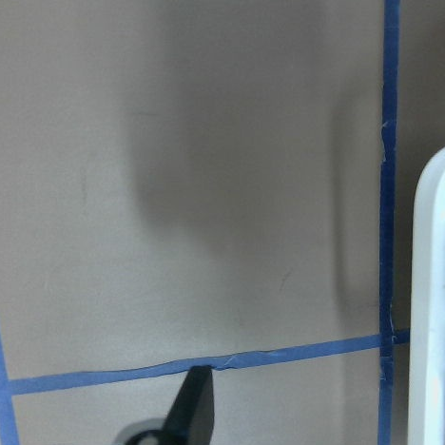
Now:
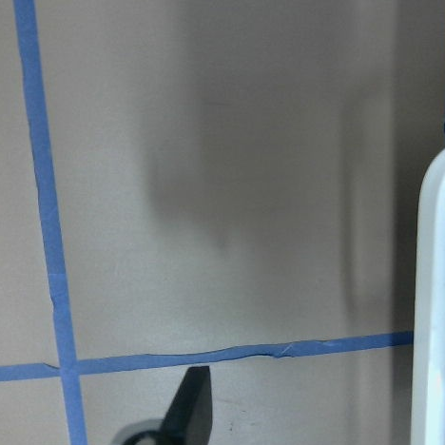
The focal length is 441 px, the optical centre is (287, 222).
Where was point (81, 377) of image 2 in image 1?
[13, 398]
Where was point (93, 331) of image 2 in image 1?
[24, 350]
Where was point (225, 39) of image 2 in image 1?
[152, 47]
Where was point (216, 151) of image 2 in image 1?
[147, 162]
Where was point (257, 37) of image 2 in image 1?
[185, 45]
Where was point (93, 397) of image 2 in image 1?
[28, 418]
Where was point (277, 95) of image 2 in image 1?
[208, 103]
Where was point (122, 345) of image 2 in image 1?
[55, 363]
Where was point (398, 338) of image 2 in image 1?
[347, 345]
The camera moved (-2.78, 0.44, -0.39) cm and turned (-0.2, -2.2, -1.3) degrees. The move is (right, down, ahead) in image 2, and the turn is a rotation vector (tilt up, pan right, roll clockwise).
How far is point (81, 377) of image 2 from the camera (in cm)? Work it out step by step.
Same point in image 1: (13, 398)
Lens distortion: small
Corrected for the turn = (13, 398) rotated by (0.2, 2.2, 1.3) degrees = (33, 386)
Shift in x = 33 − 81 = -48 px
Pixels from centre = 33 − 287 = -254 px
Depth = (focal length × move right − pixels from centre × move ahead) ÷ shift = (441 × (-2.78) − (-254) × (-0.39)) ÷ (-48) = (-1225.98 − 99.06) ÷ (-48) = -1325.04 ÷ (-48) = 27.6 cm
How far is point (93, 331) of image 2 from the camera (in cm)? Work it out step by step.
Same point in image 1: (24, 350)
Lens distortion: small
Corrected for the turn = (24, 350) rotated by (0.2, 2.2, 1.3) degrees = (44, 340)
Shift in x = 44 − 93 = -49 px
Pixels from centre = 44 − 287 = -243 px
Depth = (focal length × move right − pixels from centre × move ahead) ÷ shift = (441 × (-2.78) − (-243) × (-0.39)) ÷ (-49) = (-1225.98 − 94.77) ÷ (-49) = -1320.75 ÷ (-49) = 27.0 cm
